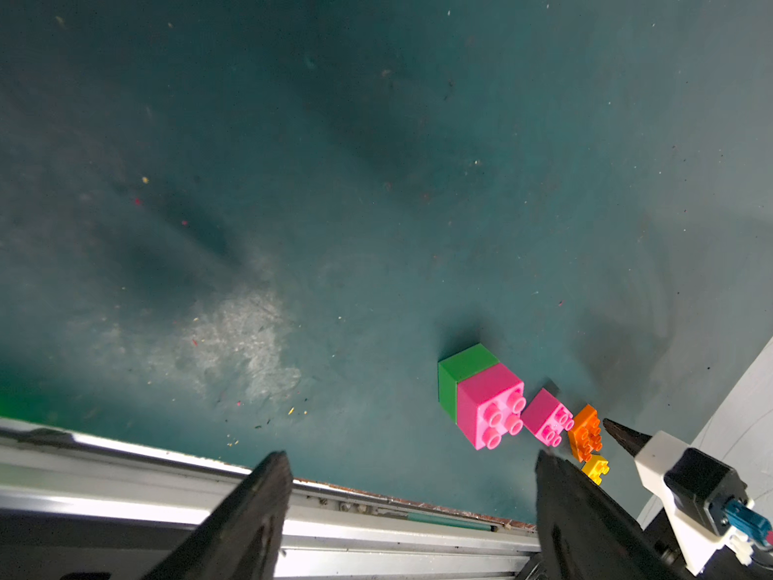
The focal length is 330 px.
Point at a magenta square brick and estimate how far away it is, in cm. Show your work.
Pixel: (491, 401)
Edge pixels: (475, 374), (505, 433)
Size in the image = sqrt((505 - 475)^2 + (433 - 374)^2) = 66 px
Physical size ≈ 3.6 cm
Depth = focal length * physical size / size in the image = 330 * 3.6 / 66 = 18.0 cm
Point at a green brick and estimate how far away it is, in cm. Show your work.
Pixel: (461, 366)
Edge pixels: (440, 402), (481, 345)
Size in the image = sqrt((481 - 440)^2 + (402 - 345)^2) = 70 px
Physical size ≈ 4.2 cm
Depth = focal length * physical size / size in the image = 330 * 4.2 / 70 = 19.8 cm
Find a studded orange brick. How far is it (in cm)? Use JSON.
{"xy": [586, 430], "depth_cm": 32.2}
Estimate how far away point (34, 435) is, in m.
0.123
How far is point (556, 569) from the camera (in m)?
0.082
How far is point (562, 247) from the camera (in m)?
0.217
